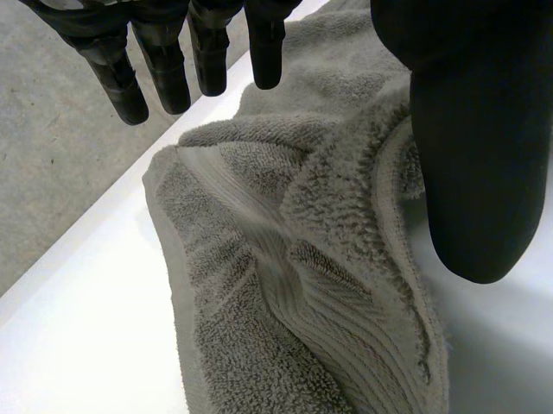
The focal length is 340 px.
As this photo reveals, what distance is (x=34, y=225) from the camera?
0.595 meters

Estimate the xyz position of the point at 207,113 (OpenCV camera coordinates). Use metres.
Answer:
(-0.127, -0.177, 0.621)

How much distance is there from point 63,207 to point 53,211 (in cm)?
1.8

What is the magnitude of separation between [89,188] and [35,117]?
14.3 cm

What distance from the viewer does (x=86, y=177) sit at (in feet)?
2.047

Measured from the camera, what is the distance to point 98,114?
24.16 inches

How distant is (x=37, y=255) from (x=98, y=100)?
302mm

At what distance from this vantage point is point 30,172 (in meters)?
0.576

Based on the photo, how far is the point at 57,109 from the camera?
57.8 cm

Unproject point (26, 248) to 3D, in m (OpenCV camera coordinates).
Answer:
(-0.445, 0.069, 0.596)

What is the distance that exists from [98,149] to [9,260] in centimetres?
24.4

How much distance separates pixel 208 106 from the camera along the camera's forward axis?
2.099 ft

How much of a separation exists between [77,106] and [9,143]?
4.80 inches

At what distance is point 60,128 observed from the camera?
23.11 inches

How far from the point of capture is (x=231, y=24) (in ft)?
2.328

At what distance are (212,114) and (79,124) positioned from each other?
239 millimetres

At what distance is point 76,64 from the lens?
0.579 m

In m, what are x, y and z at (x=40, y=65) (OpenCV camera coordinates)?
(-0.391, -0.238, 0.554)
